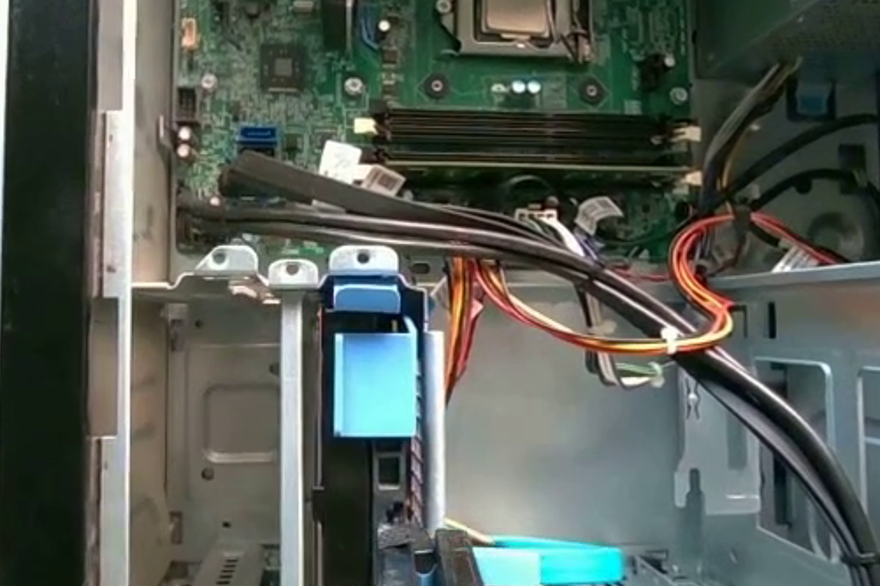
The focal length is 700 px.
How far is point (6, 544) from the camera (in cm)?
14.9
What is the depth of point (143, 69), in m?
0.258
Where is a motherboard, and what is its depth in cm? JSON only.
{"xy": [462, 16], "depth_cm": 32.3}
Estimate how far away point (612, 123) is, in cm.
32.4
